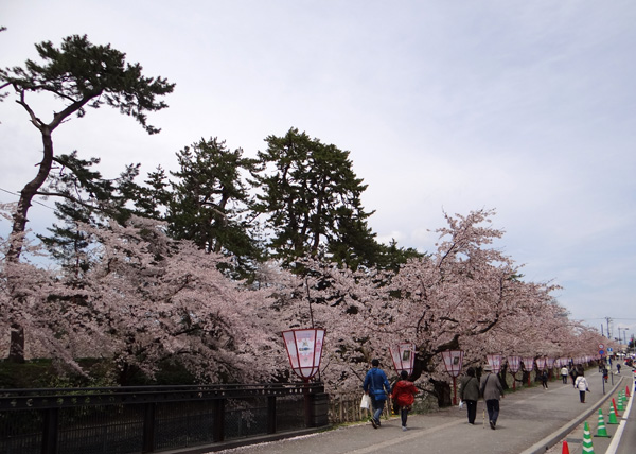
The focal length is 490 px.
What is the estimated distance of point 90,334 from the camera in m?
17.8

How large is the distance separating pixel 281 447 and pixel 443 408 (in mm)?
11420

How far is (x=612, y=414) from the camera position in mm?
16938

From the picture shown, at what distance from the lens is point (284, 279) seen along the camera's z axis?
30375 mm

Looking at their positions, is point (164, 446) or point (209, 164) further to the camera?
point (209, 164)

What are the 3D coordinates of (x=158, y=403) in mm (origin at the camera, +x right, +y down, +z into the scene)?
(-2879, 3186, 8875)

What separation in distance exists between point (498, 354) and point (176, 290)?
18537 millimetres

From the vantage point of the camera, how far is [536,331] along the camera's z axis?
1065 inches

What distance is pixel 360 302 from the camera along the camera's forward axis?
73.1ft

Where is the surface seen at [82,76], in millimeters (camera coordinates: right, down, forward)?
(-10433, -6635, 21750)

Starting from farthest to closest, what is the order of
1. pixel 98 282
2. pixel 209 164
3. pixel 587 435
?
pixel 209 164, pixel 98 282, pixel 587 435

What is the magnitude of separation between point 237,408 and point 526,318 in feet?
42.4

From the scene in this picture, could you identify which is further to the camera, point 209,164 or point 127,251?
point 209,164

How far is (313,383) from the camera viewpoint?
13.0m

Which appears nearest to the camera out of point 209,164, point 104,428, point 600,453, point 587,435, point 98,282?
point 104,428

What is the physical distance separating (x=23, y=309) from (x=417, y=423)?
12651 mm

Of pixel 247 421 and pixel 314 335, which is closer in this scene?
pixel 247 421

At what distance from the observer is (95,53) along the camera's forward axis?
2169cm

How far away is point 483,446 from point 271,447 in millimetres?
4519

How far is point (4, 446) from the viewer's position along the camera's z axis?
6.72 metres

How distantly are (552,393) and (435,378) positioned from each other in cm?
1510

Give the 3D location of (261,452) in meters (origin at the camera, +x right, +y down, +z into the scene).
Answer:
(-1.07, 4.26, 9.30)

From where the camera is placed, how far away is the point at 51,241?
24.3 meters
